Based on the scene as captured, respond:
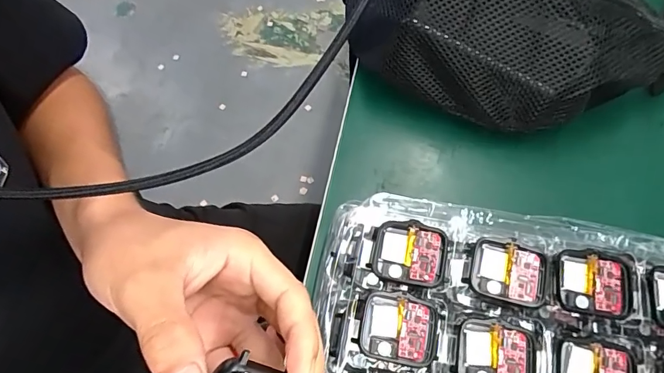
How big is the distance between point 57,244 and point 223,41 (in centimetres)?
107.4

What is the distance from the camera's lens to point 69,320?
316 mm

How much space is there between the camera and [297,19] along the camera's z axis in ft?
4.21

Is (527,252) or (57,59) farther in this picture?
(57,59)

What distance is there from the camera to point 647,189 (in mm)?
361

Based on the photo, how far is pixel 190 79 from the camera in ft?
4.04

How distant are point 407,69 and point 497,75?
6.9 centimetres

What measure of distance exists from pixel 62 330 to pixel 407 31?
336mm

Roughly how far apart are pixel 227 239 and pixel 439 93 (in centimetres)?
22.0

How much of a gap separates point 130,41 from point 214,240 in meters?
1.26

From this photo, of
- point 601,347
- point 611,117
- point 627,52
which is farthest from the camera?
point 611,117

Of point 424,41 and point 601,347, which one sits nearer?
point 601,347

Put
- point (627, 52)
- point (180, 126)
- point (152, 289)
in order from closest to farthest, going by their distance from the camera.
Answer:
point (152, 289), point (627, 52), point (180, 126)

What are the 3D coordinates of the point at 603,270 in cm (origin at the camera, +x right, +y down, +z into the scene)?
(16.5, 5.1, 26.3)

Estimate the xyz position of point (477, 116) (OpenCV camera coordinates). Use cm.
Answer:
(11.9, -5.7, 35.6)

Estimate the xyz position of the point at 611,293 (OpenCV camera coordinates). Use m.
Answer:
(0.166, 0.064, 0.258)

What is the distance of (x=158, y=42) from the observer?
1275 millimetres

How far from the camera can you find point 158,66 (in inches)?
48.91

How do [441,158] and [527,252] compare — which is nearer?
[527,252]

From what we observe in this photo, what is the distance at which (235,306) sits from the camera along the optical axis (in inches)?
9.28

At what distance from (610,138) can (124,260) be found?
377 millimetres

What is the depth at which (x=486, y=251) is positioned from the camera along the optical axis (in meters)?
0.27

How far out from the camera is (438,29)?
1.059 feet
